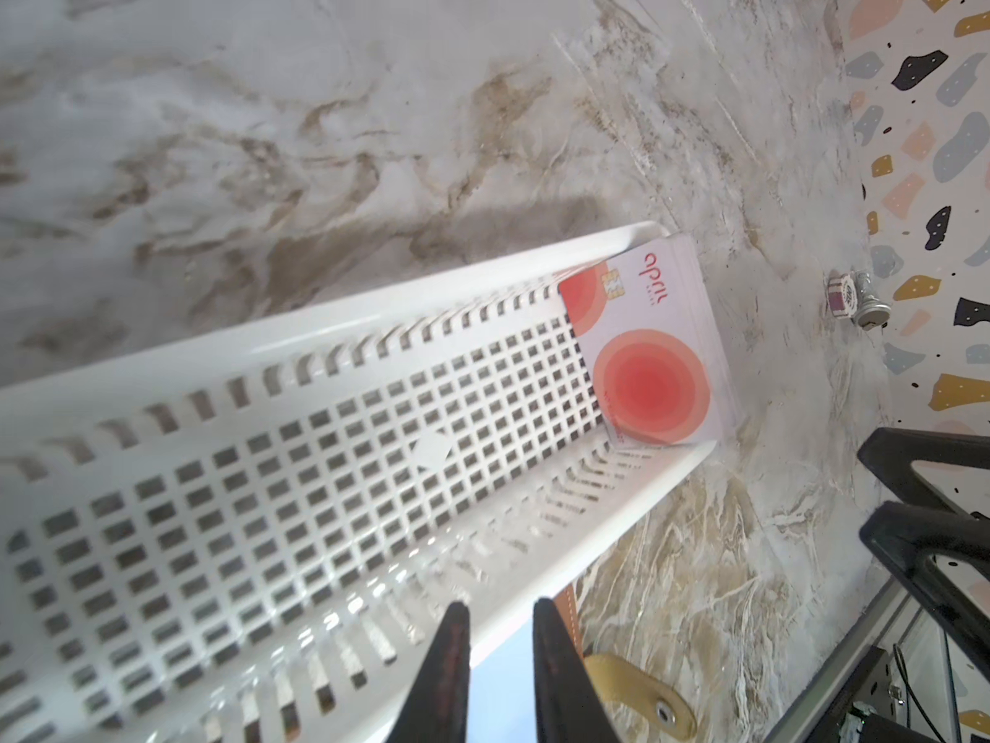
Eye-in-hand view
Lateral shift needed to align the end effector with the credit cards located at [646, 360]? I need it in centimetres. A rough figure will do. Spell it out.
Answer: Seven centimetres right
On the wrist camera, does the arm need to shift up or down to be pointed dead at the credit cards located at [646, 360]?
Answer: Up
